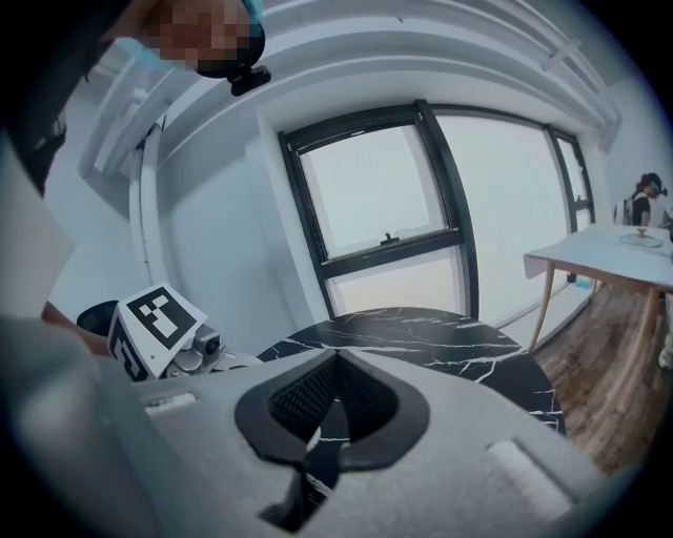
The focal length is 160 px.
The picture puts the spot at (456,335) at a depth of 345 millimetres.
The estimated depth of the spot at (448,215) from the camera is 818 millimetres.
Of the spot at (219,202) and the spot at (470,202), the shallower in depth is the spot at (219,202).
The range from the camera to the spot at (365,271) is 970 millimetres.
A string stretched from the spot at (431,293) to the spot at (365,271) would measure 477 millimetres.
